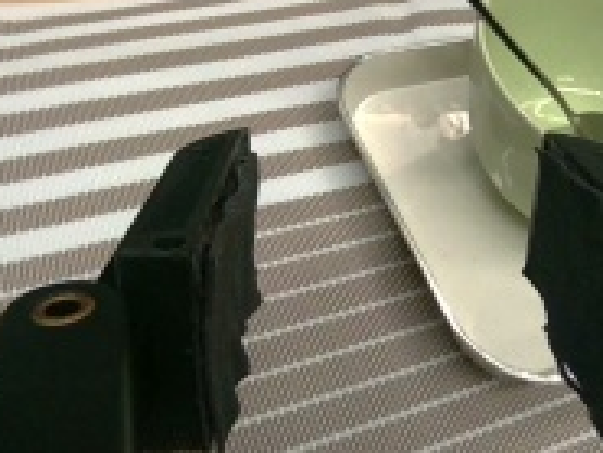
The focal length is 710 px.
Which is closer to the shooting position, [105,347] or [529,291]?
[105,347]

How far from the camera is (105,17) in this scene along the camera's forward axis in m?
0.324

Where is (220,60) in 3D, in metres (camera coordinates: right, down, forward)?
(-0.036, -0.073, 0.308)

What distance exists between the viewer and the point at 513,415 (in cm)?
23.0

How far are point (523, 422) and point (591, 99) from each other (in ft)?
0.468

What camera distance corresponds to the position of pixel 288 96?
0.300 metres

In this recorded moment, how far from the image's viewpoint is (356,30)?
32.8cm

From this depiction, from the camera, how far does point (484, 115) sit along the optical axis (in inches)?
9.31

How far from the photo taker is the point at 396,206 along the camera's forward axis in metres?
0.255

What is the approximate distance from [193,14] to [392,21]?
0.312 feet

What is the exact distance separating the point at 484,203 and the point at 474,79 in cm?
5.8

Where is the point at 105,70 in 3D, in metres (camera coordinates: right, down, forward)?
(-0.082, -0.066, 0.298)

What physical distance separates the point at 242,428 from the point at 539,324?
108mm

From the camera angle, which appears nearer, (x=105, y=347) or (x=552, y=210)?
(x=105, y=347)

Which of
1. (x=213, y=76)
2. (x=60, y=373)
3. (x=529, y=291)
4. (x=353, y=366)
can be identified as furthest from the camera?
(x=213, y=76)

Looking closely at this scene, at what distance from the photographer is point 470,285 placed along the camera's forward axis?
254 mm

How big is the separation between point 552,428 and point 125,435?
0.661 feet

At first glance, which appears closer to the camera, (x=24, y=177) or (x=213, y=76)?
(x=24, y=177)

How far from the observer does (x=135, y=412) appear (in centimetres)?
6.3

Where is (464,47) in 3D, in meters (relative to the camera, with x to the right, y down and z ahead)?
(0.073, -0.080, 0.308)

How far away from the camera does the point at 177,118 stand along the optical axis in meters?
0.286

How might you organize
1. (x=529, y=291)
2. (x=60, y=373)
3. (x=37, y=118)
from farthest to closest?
(x=37, y=118), (x=529, y=291), (x=60, y=373)

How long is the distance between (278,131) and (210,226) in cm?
20.9
